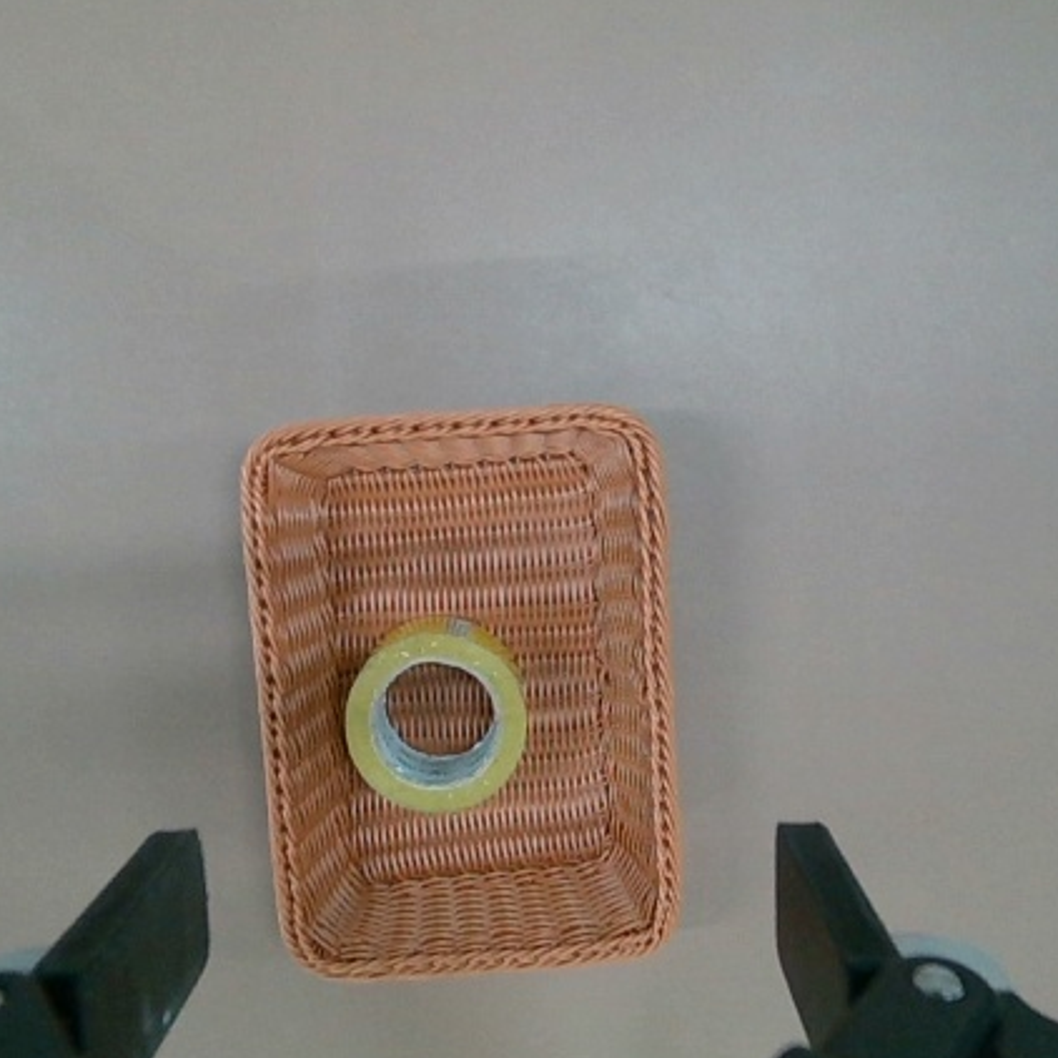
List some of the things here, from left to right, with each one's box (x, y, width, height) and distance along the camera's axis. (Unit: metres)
- brown wicker basket: [243, 406, 436, 572], 0.621 m
- yellow tape roll: [346, 617, 180, 195], 0.597 m

